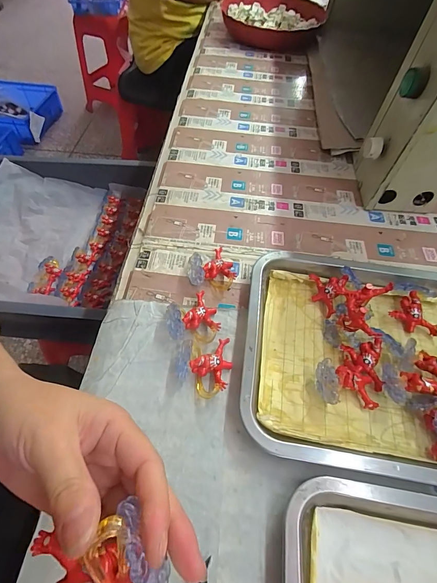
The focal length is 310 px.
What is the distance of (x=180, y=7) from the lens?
0.992 metres

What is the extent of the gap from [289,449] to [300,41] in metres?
0.845

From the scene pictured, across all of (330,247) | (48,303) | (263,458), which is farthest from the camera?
(48,303)

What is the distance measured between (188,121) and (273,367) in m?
0.460

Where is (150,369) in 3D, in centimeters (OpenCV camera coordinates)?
(-6.7, 7.5, 30.0)

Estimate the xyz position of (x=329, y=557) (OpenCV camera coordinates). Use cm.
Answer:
(8.0, 19.2, 23.5)

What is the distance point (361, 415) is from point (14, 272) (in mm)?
676

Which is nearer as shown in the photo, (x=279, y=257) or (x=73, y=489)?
(x=73, y=489)

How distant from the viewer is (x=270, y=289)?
35.8 centimetres

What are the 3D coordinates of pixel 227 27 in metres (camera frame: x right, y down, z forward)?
(0.021, -0.657, 0.773)

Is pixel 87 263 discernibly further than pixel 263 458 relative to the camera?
Yes

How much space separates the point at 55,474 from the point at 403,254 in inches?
16.94

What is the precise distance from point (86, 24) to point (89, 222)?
72.70 inches

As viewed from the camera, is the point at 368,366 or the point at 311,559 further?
the point at 368,366

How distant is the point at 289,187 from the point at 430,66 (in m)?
0.192

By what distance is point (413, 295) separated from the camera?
346mm

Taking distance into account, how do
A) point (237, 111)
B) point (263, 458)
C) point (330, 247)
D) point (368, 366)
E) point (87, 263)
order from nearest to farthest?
point (263, 458) → point (368, 366) → point (330, 247) → point (237, 111) → point (87, 263)

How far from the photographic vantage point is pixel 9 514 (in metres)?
0.261

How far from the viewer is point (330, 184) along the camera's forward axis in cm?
47.5

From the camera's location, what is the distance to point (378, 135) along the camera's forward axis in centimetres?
41.8

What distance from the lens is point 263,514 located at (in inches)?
9.72

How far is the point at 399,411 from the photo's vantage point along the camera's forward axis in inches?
11.73

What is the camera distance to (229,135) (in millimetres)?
534
